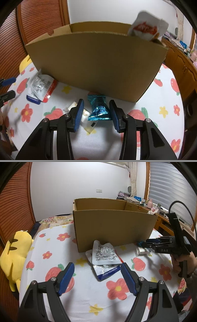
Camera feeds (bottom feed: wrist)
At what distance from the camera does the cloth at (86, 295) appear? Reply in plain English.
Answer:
Along the camera's viewing axis, the cloth at (86, 295) is 0.127 m out.
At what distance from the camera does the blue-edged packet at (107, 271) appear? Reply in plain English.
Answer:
Along the camera's viewing axis, the blue-edged packet at (107, 271) is 0.166 m out.
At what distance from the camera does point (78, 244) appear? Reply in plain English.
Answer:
Along the camera's viewing axis, point (78, 244) is 0.194 m out.
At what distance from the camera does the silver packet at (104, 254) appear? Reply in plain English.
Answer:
Along the camera's viewing axis, the silver packet at (104, 254) is 0.179 m out.
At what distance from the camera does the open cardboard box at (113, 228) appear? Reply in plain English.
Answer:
Along the camera's viewing axis, the open cardboard box at (113, 228) is 0.192 m out.
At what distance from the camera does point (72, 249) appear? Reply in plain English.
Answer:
Along the camera's viewing axis, point (72, 249) is 0.225 m out.
